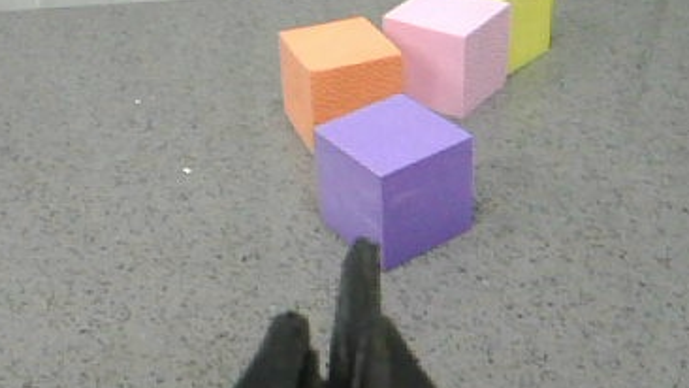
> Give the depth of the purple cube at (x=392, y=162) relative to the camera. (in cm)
44.7
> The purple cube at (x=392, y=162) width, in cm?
9.1
